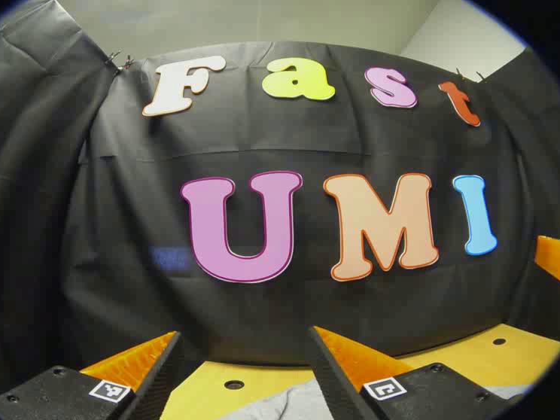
- The desk at 214,399 is how far from the camera?
A) 191 millimetres
B) 389 millimetres
C) 793 millimetres
- B
- More than 1000 millimetres between the camera and pixel 164,246?
A) Yes
B) No
- B
- What depth does the camera see pixel 387,225 at?
A) 392 millimetres
B) 612 millimetres
- B
- need distance the desk at 214,399 to pixel 394,332
A) 243 millimetres
B) 526 millimetres
- B
- What is the depth value of pixel 88,280?
A) 356 millimetres
B) 517 millimetres
C) 169 millimetres
D) 245 millimetres
- B
- How far is pixel 164,246 away from pixel 242,84?
A) 664 millimetres
B) 340 millimetres
- A
- Find the distance between pixel 394,332 and the camera.
A) 857 millimetres
B) 560 millimetres
- B
- Out of pixel 437,190 and pixel 371,85, which is closer in?
A) pixel 437,190
B) pixel 371,85
- A
